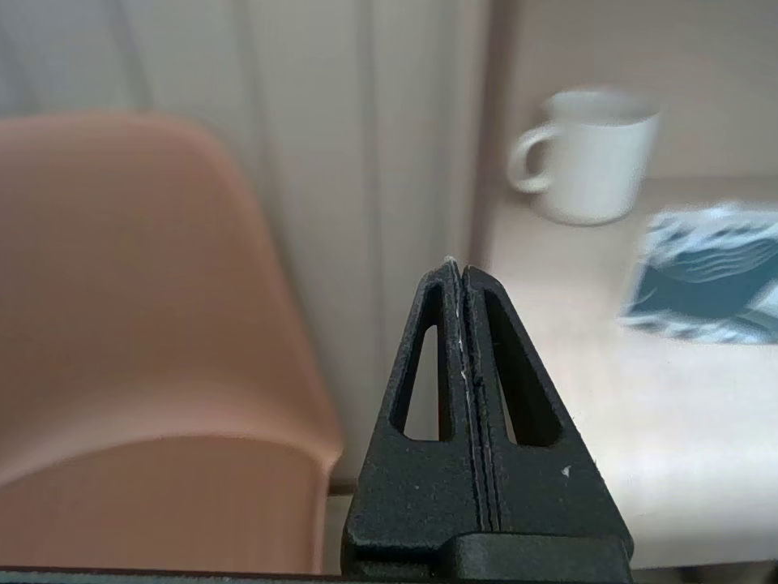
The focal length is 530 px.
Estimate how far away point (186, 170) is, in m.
0.461
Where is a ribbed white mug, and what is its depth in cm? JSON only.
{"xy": [597, 130], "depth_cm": 43.6}
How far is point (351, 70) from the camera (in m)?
0.465
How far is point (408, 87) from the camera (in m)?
0.479
